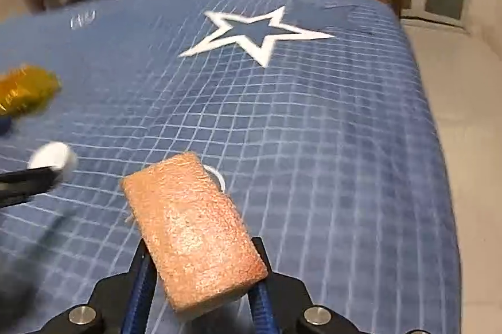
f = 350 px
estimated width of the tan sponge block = 2.9cm
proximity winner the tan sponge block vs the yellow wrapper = the tan sponge block
